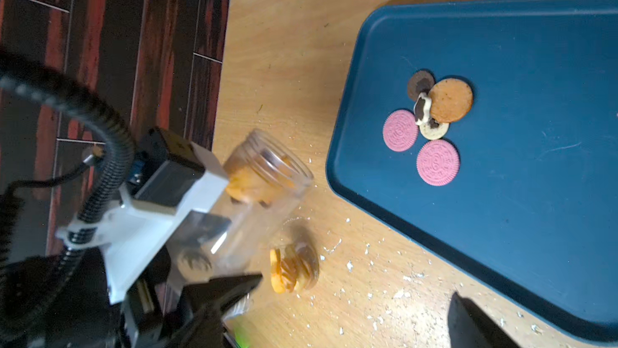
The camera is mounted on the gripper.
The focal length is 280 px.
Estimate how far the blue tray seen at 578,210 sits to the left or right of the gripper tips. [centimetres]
Close to 18 cm right.
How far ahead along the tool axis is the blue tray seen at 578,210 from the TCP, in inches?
Around 4 in forward.
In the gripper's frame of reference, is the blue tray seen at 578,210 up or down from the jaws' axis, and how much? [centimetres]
You'd move 4 cm down.
